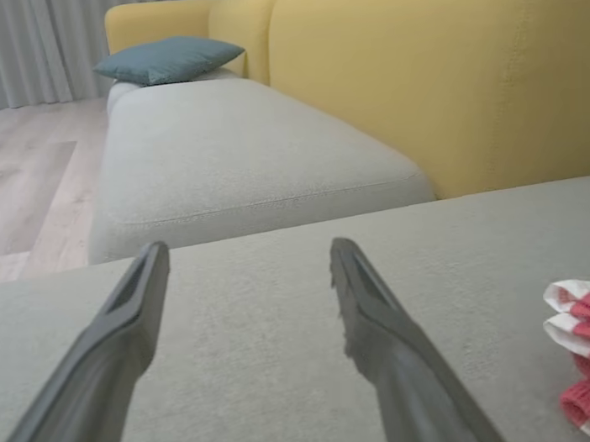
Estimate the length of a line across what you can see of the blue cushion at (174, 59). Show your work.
Actual span: about 63.9 cm
Opposite edges: (94, 69), (243, 51)
Span in the image = sqrt((243 - 94)^2 + (69 - 51)^2) = 150 px
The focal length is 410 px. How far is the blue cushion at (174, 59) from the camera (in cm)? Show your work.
Distance from the camera = focal length * actual span / span in the image = 410 * 63.9 / 150 = 174.7 cm
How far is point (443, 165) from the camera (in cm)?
70.3
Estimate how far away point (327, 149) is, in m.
0.72
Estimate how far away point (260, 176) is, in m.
0.64
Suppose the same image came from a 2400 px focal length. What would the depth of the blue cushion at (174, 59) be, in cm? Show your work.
Distance from the camera = focal length * actual span / span in the image = 2400 * 63.9 / 150 = 1022.4 cm
